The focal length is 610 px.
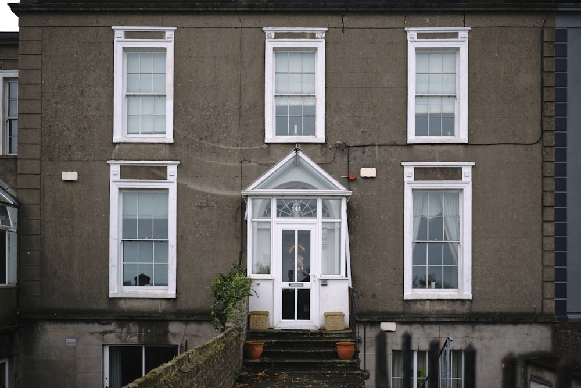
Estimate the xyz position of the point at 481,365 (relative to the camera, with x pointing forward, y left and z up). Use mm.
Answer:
(14016, -4368, -3897)

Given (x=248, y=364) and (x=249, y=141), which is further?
(x=249, y=141)

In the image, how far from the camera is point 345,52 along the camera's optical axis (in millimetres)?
14555

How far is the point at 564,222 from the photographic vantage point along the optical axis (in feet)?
47.3

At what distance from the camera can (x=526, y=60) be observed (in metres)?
14.5

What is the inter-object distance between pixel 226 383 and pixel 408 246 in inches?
223

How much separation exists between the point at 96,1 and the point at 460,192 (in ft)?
32.1

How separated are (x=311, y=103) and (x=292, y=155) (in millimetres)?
1545

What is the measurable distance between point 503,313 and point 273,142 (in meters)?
6.67

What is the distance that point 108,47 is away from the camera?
1460 centimetres

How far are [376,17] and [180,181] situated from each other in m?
6.04

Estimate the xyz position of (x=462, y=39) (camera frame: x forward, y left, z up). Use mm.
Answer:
(14477, -4060, 3642)

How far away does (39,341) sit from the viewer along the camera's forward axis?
14.2 meters

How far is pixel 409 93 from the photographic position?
14477 millimetres

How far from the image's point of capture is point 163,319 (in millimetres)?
14195

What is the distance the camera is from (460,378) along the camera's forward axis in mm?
14289

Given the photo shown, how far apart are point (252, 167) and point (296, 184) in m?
1.15

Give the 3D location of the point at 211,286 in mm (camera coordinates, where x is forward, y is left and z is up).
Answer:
(14336, 1837, -2156)

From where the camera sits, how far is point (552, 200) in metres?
14.4
